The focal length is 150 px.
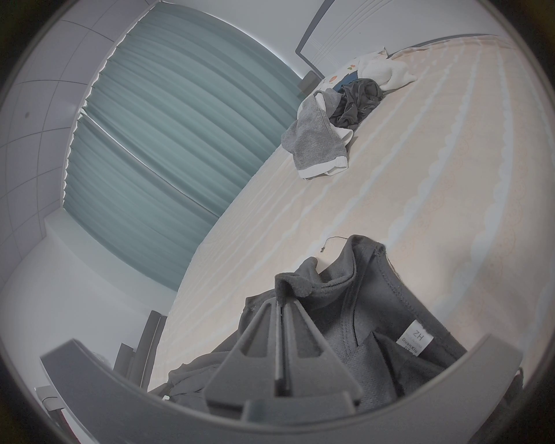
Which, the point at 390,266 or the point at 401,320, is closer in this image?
the point at 401,320

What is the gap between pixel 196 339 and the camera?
30.4 centimetres

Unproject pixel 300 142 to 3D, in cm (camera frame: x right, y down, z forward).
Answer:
(5.1, -17.3, 30.1)

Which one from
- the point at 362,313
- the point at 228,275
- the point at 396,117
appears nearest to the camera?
the point at 362,313

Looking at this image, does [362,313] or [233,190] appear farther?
[233,190]

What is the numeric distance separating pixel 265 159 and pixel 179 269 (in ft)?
6.278

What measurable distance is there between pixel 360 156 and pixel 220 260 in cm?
51.3

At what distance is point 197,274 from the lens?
717 mm

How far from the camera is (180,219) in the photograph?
158.7 cm

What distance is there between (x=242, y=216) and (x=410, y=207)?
0.587 meters

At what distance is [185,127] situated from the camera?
116.9cm

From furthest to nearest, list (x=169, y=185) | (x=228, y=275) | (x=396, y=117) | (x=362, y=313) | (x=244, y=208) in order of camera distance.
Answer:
(x=169, y=185) > (x=244, y=208) > (x=228, y=275) > (x=396, y=117) > (x=362, y=313)

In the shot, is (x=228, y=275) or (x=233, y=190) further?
(x=233, y=190)

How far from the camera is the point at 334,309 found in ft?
0.387

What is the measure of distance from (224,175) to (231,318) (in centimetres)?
146.1

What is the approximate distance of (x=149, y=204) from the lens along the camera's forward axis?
1.422m

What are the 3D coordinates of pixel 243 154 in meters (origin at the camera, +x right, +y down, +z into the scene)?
(-0.333, -0.680, 1.404)

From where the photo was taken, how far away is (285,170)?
52.6cm

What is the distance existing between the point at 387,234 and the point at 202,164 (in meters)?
1.627

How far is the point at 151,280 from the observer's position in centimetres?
185.1

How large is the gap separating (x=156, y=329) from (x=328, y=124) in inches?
105.54

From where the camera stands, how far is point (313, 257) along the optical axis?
0.192m

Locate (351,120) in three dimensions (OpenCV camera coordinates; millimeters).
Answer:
(173, -237, 286)
